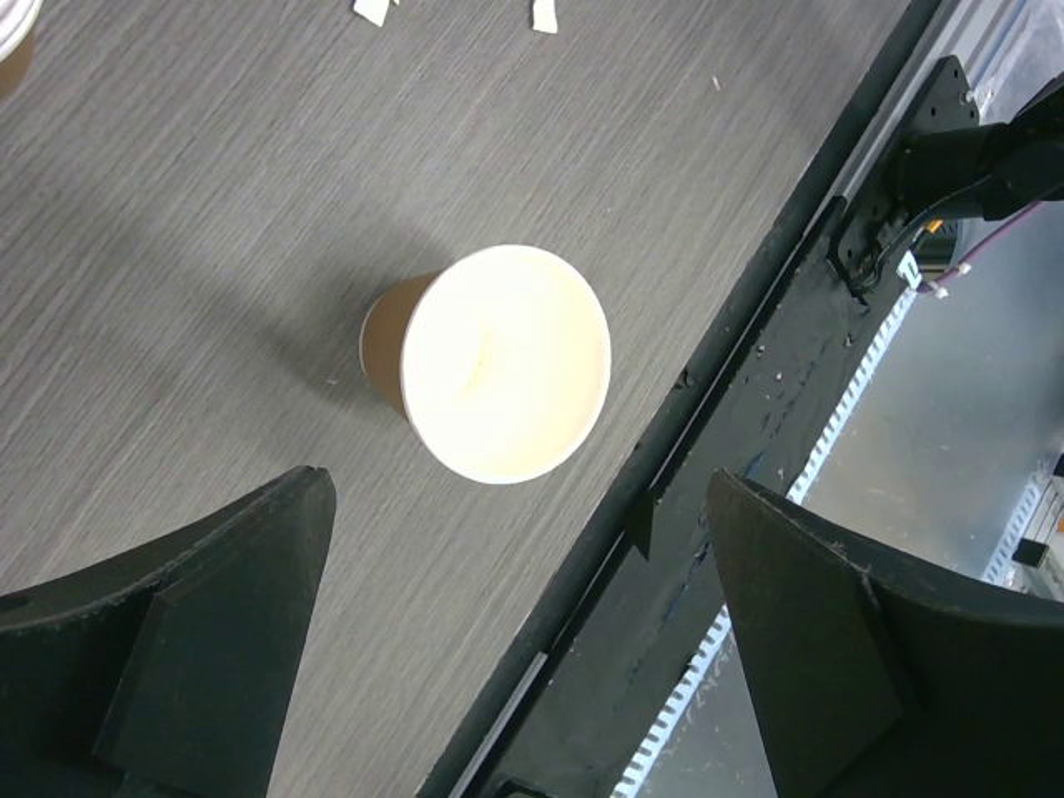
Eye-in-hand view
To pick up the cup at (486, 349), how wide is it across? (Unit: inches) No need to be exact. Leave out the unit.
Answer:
3
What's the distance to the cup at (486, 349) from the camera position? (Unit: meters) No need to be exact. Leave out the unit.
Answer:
0.33
